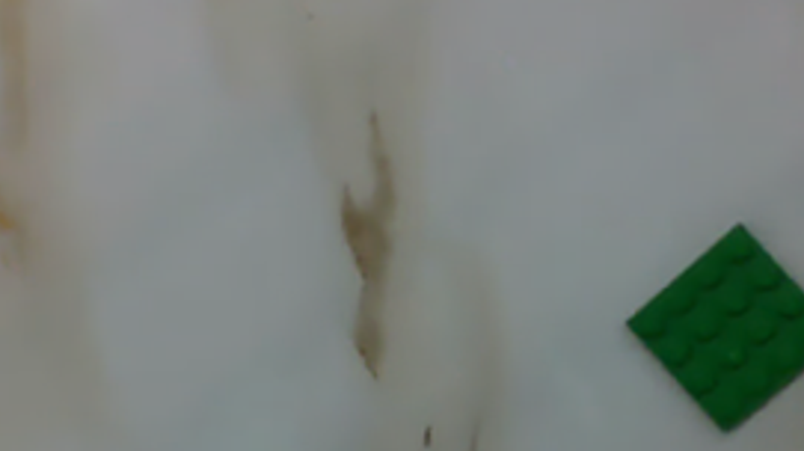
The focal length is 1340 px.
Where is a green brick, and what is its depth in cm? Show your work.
Pixel: (731, 324)
Edge pixels: (677, 379), (791, 279)
Span in pixels = √((791 − 677)² + (379 − 279)²) = 152 px
Actual span ≈ 3.2 cm
Distance = focal length × actual span / span in pixels = 1340 × 3.2 / 152 = 28.2 cm
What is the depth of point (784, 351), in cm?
28.2
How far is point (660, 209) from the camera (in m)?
0.29
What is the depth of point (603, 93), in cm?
28.7
